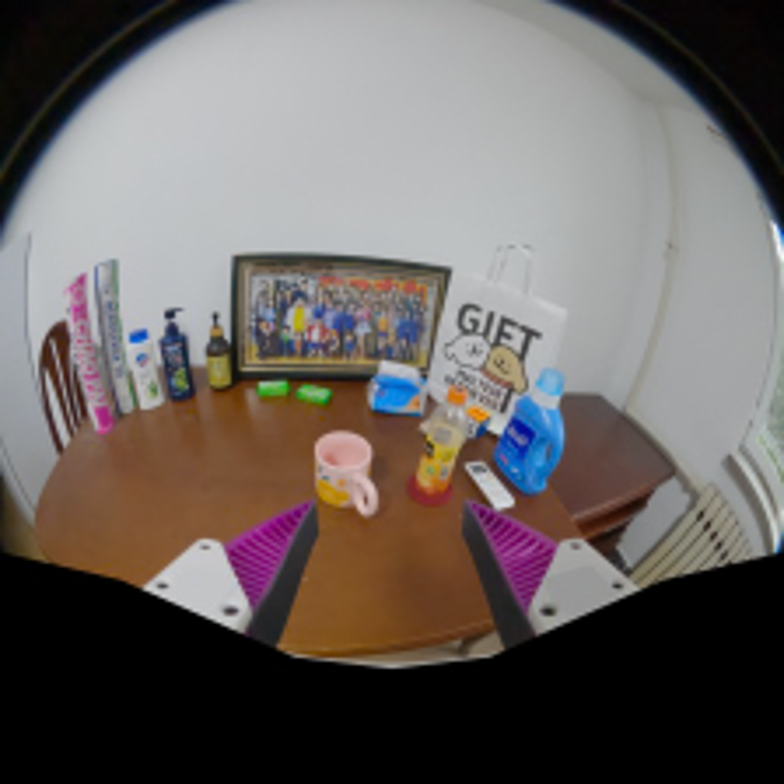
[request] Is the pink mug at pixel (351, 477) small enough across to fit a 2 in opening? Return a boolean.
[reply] false
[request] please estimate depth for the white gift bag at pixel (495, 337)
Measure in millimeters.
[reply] 690 mm
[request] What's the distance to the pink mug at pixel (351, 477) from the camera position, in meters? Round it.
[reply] 0.46 m
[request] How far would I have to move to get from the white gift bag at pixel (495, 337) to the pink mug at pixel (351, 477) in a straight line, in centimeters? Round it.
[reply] 46 cm
